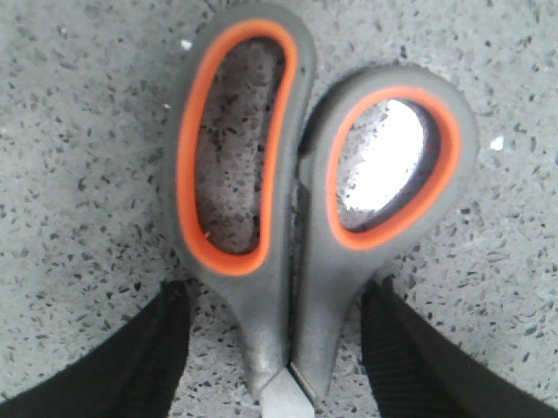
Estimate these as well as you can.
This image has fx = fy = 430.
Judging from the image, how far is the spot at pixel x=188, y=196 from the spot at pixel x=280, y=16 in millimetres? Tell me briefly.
Somewhere around 51 mm.
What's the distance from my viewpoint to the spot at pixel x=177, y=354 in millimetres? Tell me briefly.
I'd say 100 mm.
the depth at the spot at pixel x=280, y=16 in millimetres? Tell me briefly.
103 mm.
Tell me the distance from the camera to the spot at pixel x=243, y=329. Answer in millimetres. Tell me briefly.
121 mm, roughly.
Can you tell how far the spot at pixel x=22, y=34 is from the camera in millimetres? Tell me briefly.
Its depth is about 115 mm.
